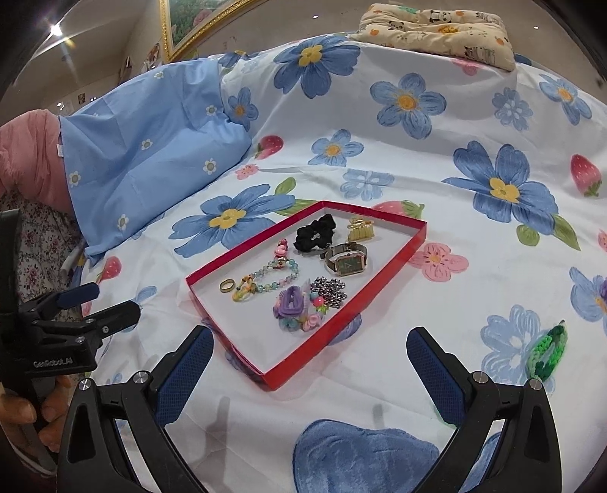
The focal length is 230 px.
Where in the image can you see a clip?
(548,350)

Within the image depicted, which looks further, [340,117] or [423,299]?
[340,117]

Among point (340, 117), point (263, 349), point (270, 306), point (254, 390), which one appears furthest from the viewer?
point (340, 117)

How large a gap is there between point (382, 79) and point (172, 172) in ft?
2.054

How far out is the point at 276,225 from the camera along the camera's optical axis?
38.5 cm

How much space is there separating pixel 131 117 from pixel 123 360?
0.797 m

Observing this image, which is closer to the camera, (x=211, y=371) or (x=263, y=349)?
(x=211, y=371)

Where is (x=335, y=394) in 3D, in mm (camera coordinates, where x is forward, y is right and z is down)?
(161, 22, 106)

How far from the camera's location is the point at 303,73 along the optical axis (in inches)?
19.46

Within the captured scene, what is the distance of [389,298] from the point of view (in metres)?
0.238

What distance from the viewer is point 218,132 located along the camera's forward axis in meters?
0.668

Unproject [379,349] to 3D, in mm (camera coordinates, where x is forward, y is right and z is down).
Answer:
(189, 63, 79)

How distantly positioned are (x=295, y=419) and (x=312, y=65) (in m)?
0.719

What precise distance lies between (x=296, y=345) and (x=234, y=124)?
788 mm

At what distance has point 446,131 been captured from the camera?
0.403 m

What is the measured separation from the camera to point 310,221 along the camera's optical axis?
0.412 metres

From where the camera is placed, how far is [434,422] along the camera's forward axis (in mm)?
119

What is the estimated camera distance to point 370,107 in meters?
0.466
